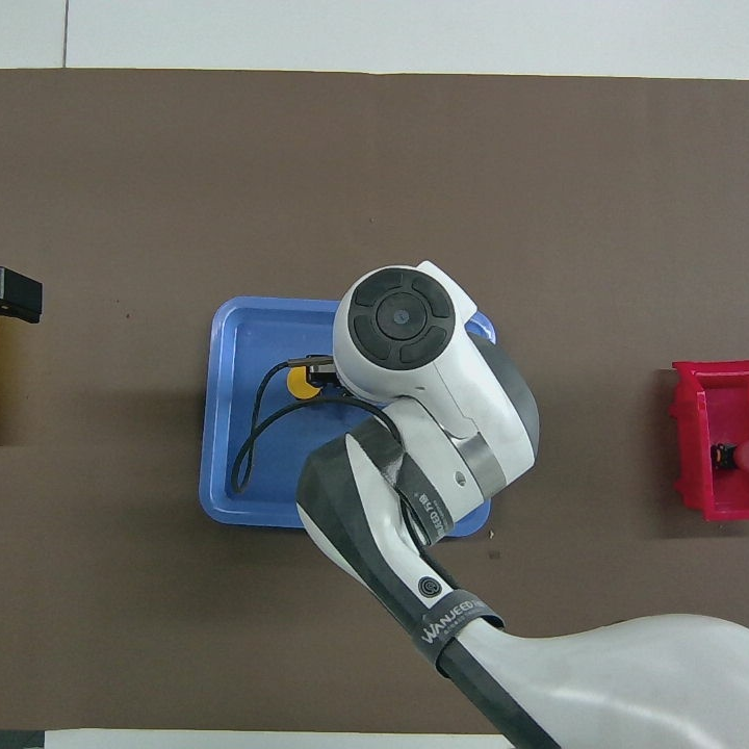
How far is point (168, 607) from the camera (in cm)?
82.7
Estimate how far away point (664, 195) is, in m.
0.88
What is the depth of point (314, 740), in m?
0.81
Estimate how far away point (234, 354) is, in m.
0.85
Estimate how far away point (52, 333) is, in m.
0.85
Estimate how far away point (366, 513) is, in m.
0.46
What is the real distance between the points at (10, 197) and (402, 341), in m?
0.66
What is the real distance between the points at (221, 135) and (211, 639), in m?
0.61
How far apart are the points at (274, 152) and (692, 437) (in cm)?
60.1
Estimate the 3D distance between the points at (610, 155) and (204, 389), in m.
0.58
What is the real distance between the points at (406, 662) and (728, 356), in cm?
52.4
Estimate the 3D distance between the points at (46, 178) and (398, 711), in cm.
76.5
